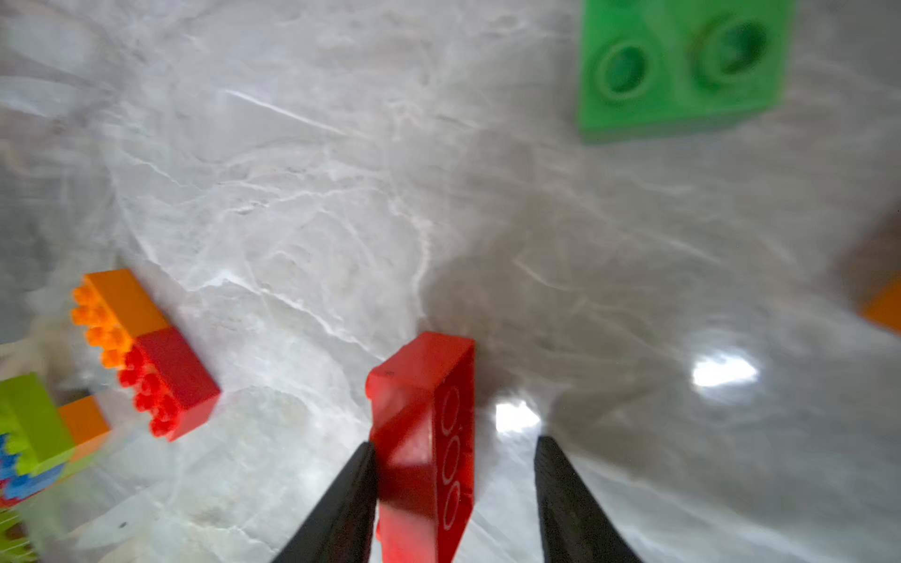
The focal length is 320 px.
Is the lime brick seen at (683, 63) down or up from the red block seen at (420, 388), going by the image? Up
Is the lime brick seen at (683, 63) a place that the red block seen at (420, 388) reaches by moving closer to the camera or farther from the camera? Closer
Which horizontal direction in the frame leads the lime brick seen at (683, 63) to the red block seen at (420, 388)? Left
